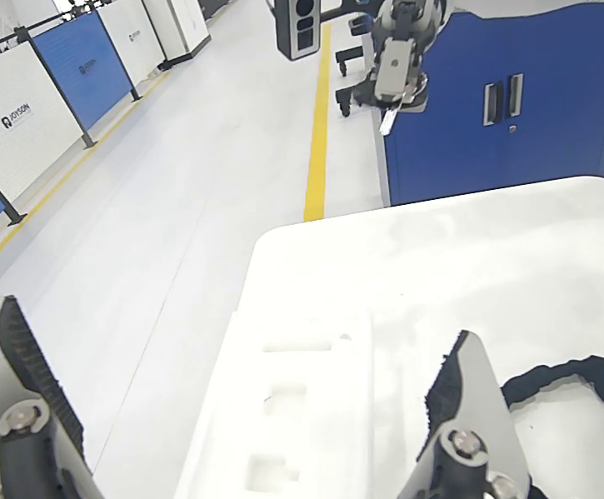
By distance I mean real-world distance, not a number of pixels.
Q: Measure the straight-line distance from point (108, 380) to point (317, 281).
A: 1.17 m.
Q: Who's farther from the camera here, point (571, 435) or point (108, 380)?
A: Point (108, 380).
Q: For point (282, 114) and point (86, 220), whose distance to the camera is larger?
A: Point (282, 114).
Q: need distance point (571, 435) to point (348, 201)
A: 1.67 m.
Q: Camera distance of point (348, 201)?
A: 2.01 m.
